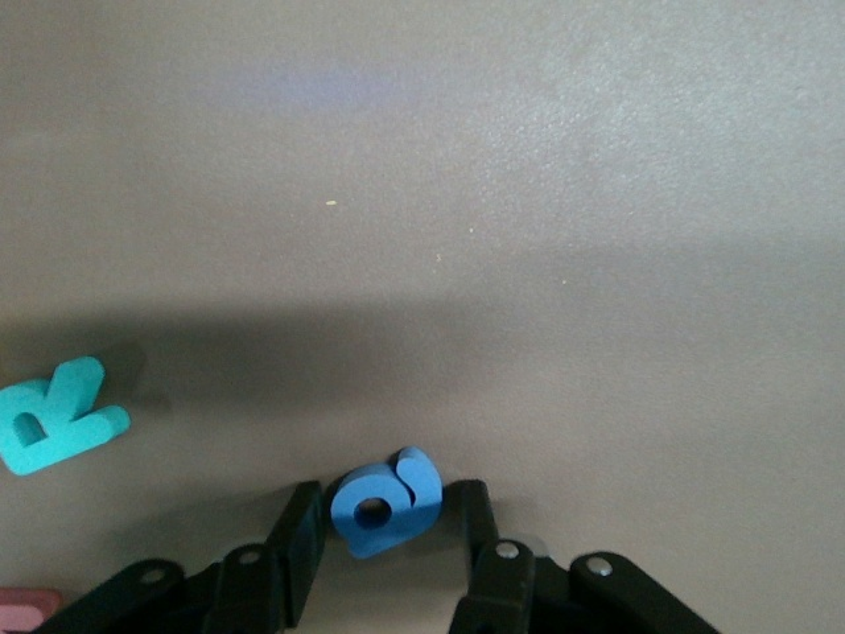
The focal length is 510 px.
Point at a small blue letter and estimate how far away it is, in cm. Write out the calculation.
Location: (384, 498)
Edge pixels: (333, 526), (440, 479)
Size in pixels = √((440 - 333)² + (526 - 479)²) = 117 px
Physical size ≈ 3.5 cm
Distance = focal length · physical size / size in pixels = 510 · 3.5 / 117 = 15.3 cm
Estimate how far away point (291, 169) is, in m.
0.141
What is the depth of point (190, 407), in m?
0.152
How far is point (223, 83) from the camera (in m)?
0.137
